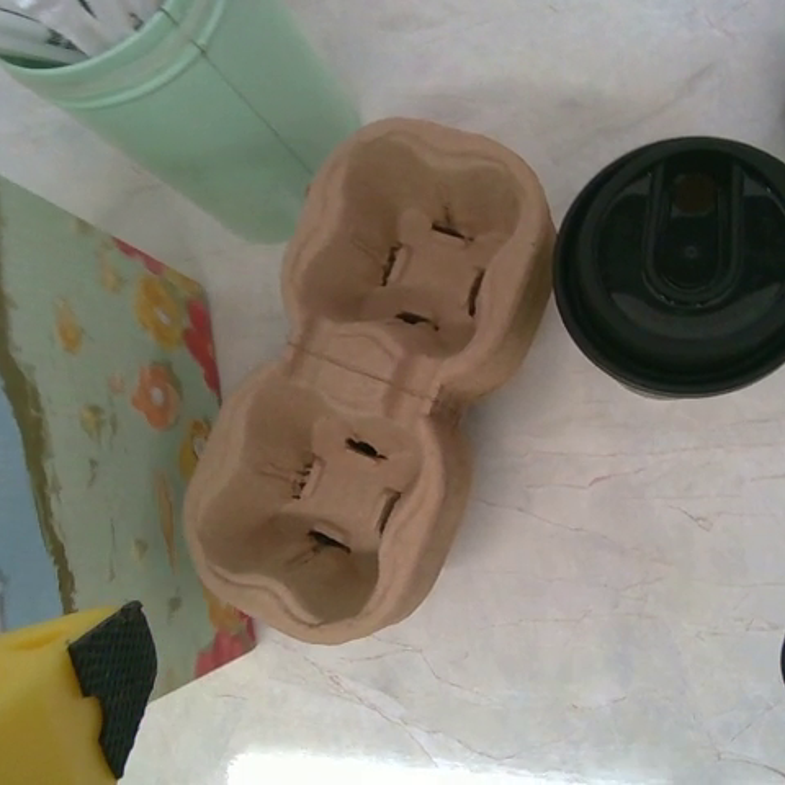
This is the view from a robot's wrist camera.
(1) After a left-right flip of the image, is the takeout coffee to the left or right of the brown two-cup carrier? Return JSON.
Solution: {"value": "left"}
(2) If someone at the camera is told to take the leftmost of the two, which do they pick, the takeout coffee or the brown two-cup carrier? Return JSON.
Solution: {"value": "the brown two-cup carrier"}
